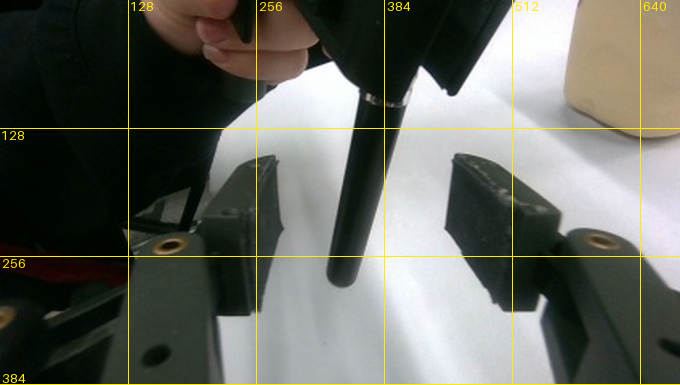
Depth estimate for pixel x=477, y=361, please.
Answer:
Approx. 16.1 cm.
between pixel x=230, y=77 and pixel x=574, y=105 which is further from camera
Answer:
Pixel x=574, y=105.
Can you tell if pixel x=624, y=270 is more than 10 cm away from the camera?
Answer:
Nope.
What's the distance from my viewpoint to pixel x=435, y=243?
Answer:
Approx. 21.5 cm.
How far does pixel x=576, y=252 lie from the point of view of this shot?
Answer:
Approx. 6.8 cm.
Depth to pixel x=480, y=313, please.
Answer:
Approx. 17.6 cm.
